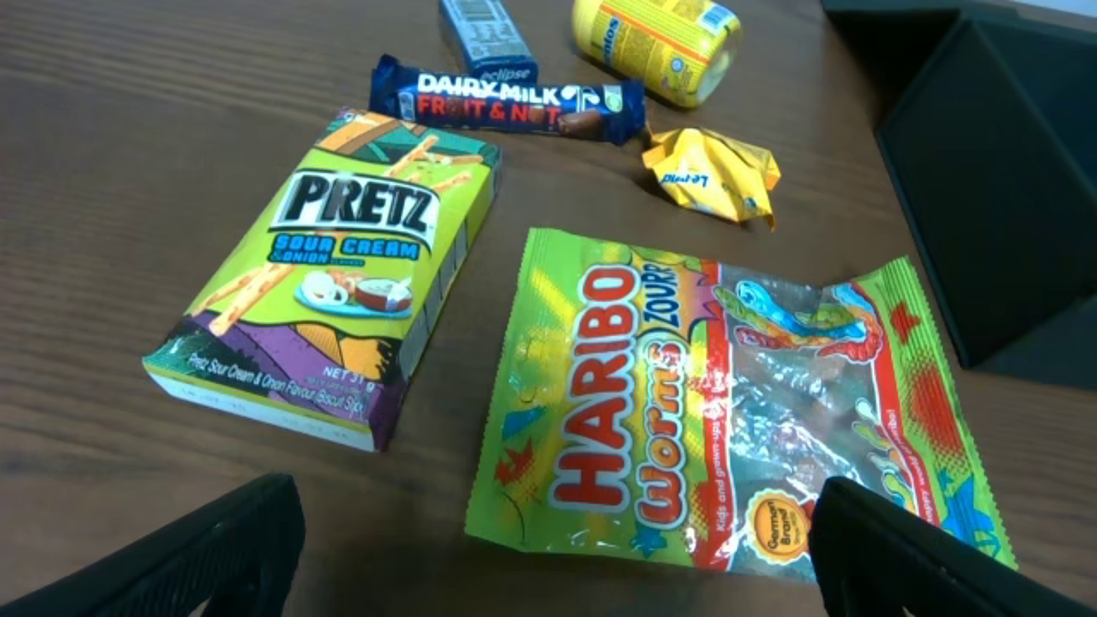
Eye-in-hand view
**If a curtain were drawn across the photo starting from the right edge, would the yellow packet @ (717, 173) be hidden before the centre is?**
Yes

**Is it false that the Glico pretzel-stick box @ (292, 350) sits left of the photo's centre?**
No

